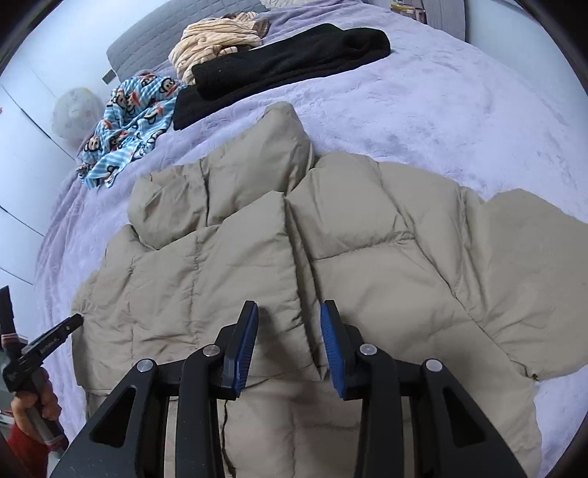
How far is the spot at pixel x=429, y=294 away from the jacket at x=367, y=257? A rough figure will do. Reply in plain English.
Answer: The distance is about 5 centimetres.
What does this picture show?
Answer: An olive-tan garment is spread out on a pale purple bed cover with other cloths lying behind it, while black gripper fingers reach in from the bottom and a hand holds a black device at the left.
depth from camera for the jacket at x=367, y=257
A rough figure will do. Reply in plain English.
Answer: Around 15 centimetres.
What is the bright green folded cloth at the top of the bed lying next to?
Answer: The folded cloth at the top is black, not bright green, and it lies next to a cream-coloured cloth and a blue patterned one.
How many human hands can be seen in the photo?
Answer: One human hand is visible, at the left edge.
